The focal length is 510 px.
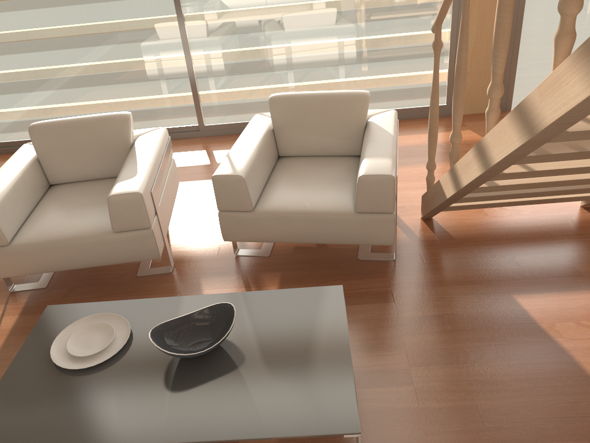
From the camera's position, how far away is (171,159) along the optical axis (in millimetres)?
3171

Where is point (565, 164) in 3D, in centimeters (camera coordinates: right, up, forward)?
(108, 23, 204)

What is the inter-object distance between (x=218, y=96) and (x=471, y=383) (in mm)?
3186

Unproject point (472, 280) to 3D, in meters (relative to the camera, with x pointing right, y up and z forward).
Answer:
(0.88, -0.29, 2.52)

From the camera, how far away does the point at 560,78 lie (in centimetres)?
122

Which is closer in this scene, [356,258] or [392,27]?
[356,258]

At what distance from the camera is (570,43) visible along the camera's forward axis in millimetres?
1233

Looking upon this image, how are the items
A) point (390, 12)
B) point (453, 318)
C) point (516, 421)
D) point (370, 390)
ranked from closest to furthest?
point (516, 421) < point (370, 390) < point (453, 318) < point (390, 12)

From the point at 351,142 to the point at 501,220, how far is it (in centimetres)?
98

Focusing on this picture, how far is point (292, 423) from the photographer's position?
1567 mm

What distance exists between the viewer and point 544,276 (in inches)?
98.6

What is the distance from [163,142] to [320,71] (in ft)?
5.73

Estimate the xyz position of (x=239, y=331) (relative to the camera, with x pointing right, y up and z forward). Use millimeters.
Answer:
(-210, -415, 1933)

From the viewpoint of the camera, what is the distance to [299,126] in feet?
9.62

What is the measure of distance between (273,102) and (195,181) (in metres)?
1.09

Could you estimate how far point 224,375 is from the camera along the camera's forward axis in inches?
69.1

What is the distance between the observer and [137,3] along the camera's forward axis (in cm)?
398

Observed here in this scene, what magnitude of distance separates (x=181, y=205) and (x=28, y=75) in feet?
6.57

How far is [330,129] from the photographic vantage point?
290 cm

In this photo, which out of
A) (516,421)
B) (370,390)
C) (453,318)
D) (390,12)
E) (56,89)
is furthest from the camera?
(56,89)

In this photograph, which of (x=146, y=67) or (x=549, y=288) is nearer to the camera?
(x=549, y=288)

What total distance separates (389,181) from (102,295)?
62.9 inches

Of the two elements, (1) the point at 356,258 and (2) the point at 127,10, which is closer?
(1) the point at 356,258
